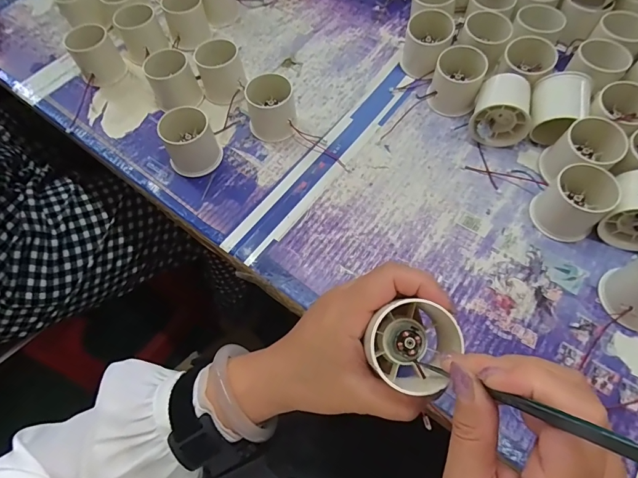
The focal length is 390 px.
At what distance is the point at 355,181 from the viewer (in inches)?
16.04

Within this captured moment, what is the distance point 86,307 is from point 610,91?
73.8 cm

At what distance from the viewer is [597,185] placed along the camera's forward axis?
0.357m

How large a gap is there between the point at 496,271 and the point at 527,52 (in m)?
0.252

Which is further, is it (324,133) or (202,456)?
(324,133)

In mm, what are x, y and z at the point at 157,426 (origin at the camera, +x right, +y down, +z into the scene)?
(-110, 128, 264)

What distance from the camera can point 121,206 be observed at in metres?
0.597

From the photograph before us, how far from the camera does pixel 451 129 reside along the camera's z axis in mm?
432

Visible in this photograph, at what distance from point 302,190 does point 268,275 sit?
0.099m

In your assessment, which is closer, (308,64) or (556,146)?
(556,146)

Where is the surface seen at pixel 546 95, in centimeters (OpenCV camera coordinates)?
(22.9, -14.4, 38.8)

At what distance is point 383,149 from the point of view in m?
0.424

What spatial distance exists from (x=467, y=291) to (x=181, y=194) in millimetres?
302

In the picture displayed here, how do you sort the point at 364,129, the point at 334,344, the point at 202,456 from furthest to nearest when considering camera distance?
the point at 364,129, the point at 202,456, the point at 334,344

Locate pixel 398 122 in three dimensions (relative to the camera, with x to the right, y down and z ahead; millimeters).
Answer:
(90, -132, 438)

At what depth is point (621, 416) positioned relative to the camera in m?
0.295

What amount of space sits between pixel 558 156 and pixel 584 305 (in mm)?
147

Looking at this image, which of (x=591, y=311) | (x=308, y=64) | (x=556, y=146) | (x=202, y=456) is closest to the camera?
(x=202, y=456)

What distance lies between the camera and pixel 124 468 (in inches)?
10.08

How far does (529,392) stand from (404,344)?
0.080 meters

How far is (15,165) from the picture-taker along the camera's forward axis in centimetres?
57.4

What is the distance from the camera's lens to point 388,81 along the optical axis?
0.465m

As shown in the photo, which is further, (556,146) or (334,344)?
(556,146)
